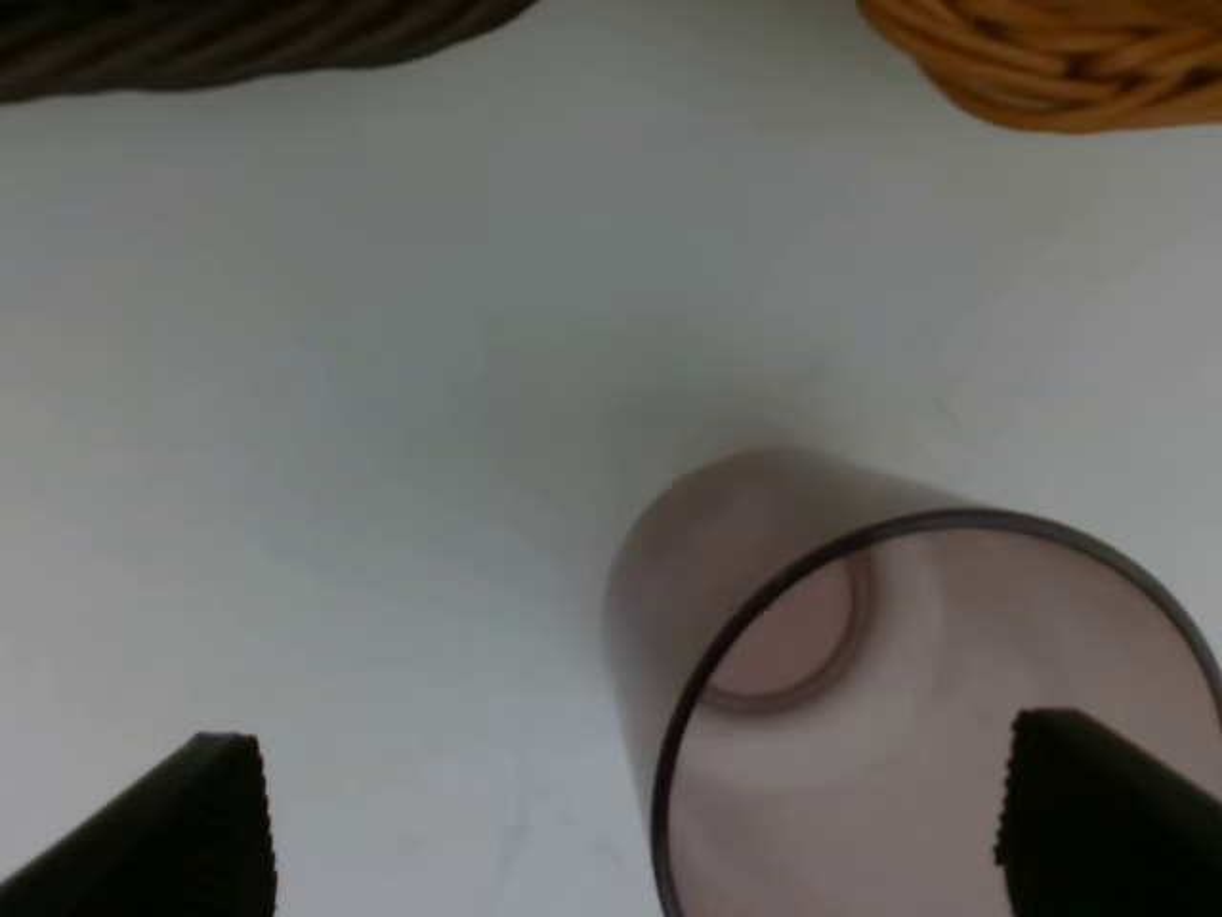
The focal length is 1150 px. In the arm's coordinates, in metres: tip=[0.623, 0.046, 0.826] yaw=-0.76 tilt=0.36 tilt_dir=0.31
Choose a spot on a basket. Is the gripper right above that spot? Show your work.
Basket: pixel (62, 46)
Going straight down, the gripper lands at: (548, 586)
Gap right in the image ≈ -0.078 m
Gap up in the image ≈ 0.092 m
Image right, in the arm's axes = (cos(yaw), sin(yaw)) = (cos(-0.76), sin(-0.76)) = (0.725, -0.689)
Image up, in the arm's axes = (-sin(yaw), cos(yaw)) = (0.689, 0.725)
Move = gap right · image right + gap up · image up = -0.078 · (0.725, -0.689) + 0.092 · (0.689, 0.725) = (0.007, 0.120) m
Goal = tip + move = (0.623, 0.046) + (0.007, 0.120) = (0.630, 0.166) m
Length of the move = √(0.007² + 0.120²) = 0.120 m
Lined up (within 0.02 m)? 0.120 ≥ 0.02, so no
